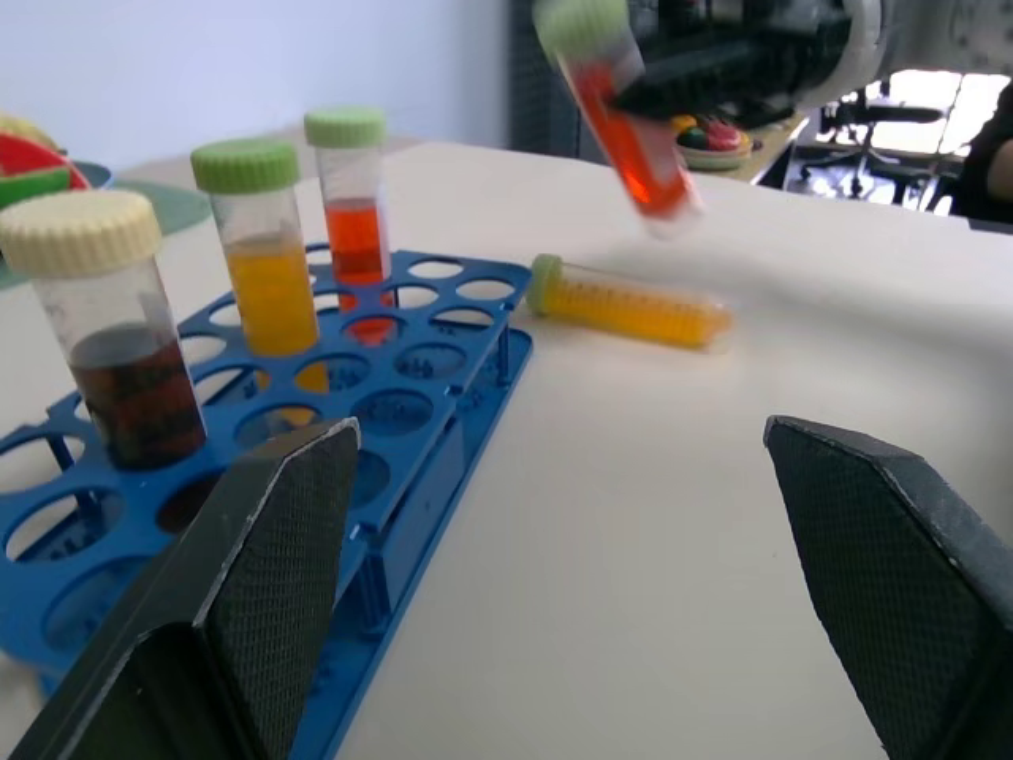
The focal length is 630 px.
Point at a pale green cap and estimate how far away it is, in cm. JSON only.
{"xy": [353, 125], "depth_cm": 25.6}
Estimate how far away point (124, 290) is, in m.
0.156
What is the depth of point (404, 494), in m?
0.188
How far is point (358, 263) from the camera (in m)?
0.295
